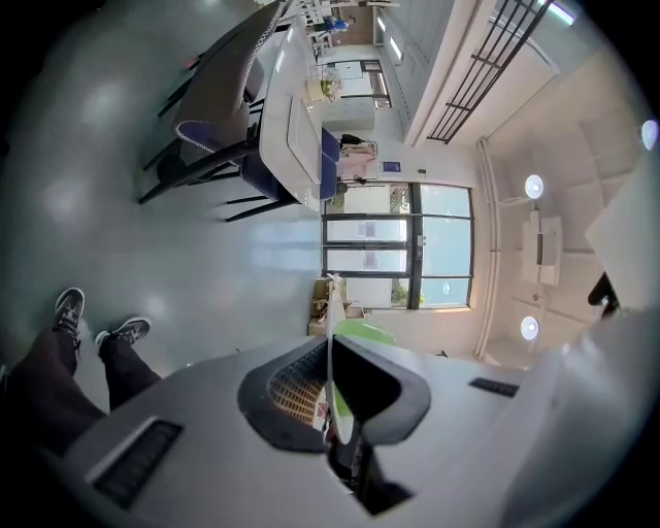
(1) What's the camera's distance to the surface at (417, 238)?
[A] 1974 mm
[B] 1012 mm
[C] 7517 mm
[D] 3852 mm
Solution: [D] 3852 mm
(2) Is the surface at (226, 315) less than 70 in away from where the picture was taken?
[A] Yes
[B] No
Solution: [A] Yes
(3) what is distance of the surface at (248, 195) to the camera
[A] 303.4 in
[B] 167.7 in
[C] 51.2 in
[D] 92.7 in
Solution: [C] 51.2 in
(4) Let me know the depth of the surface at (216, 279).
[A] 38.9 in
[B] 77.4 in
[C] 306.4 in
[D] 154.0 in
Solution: [A] 38.9 in
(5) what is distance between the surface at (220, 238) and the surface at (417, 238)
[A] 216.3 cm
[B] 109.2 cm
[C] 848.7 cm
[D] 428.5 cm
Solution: [D] 428.5 cm
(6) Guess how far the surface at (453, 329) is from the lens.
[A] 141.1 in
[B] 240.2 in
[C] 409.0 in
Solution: [A] 141.1 in
